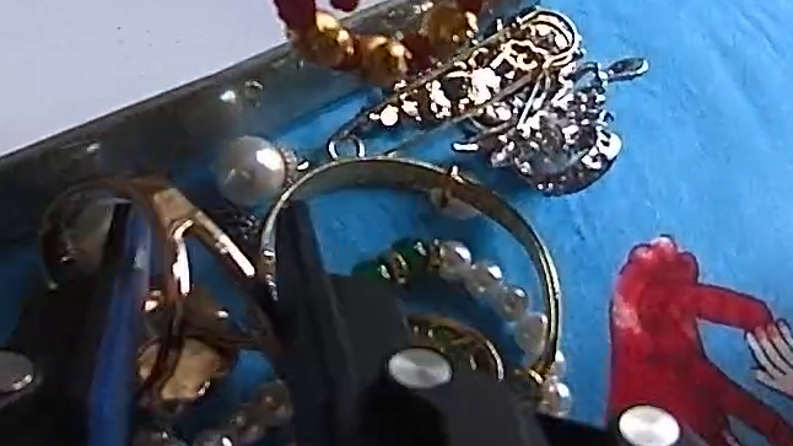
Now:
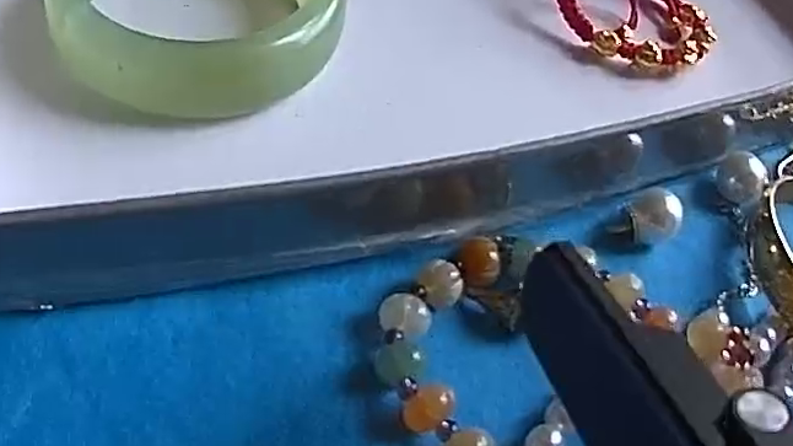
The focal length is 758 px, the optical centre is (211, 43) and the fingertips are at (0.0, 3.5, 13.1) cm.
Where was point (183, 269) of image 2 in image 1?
out of view
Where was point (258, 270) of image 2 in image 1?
out of view
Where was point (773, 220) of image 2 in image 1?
[305, 225]
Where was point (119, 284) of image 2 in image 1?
out of view
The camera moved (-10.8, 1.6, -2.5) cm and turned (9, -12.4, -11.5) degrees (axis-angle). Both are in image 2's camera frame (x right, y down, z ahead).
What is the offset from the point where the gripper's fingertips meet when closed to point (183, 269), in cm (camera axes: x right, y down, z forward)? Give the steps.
In image 1: out of view, so can't triangulate
Depth by eye ≈ 13.9 cm
Right of the camera ≈ -0.5 cm
Down from the camera ≈ 4.3 cm
From the fingertips = (right, down, depth) - fingertips = (-0.5, 4.3, 13.9) - (0.0, 3.5, 13.1) = (-0.5, 0.8, 0.8) cm
Between the fingers? maybe
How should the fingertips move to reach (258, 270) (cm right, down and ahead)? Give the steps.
In image 1: out of view, so can't triangulate
Depth by eye ≈ 14.4 cm
Right of the camera ≈ 0.9 cm
Down from the camera ≈ 4.5 cm
From the fingertips = (right, down, depth) - fingertips = (0.9, 4.5, 14.4) - (0.0, 3.5, 13.1) = (0.9, 1.0, 1.3) cm
Between the fingers? maybe
